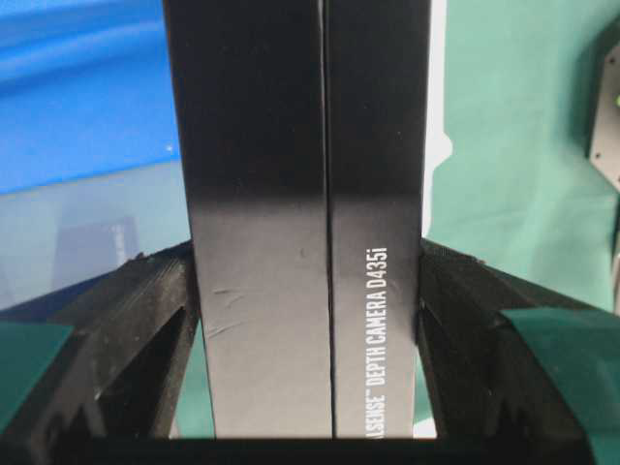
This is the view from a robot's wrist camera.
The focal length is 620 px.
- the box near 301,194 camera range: 5.2 in
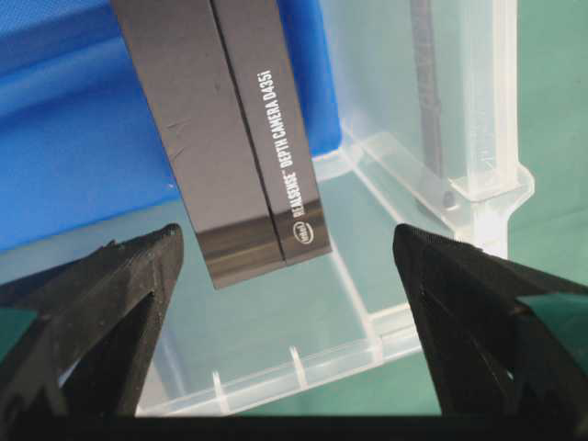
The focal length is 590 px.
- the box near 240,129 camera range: 8.4 in
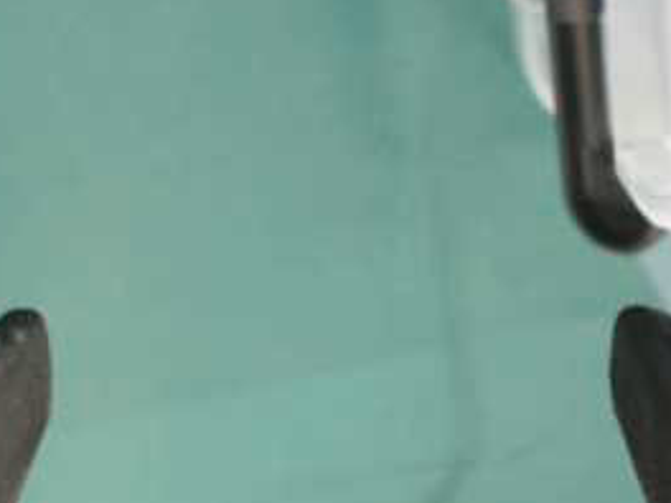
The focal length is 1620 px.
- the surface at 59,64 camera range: 14.5 in
